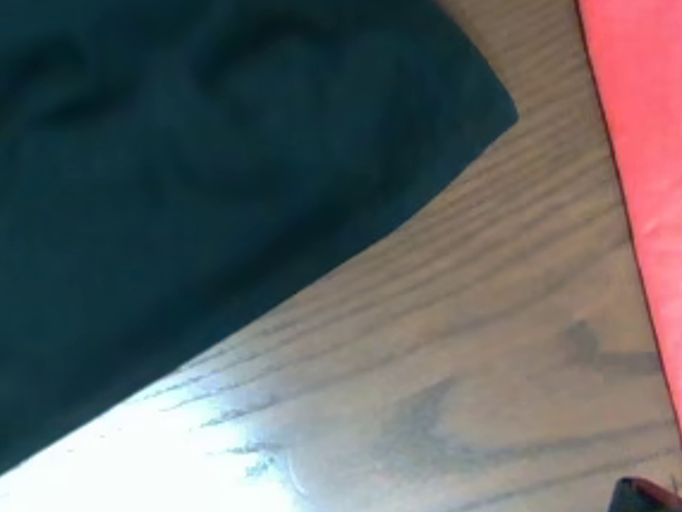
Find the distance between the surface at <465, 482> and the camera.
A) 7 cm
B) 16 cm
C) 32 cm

C) 32 cm

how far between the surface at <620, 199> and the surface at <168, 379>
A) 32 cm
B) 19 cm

B) 19 cm

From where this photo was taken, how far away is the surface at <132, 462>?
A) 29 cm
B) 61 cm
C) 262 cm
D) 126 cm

A) 29 cm

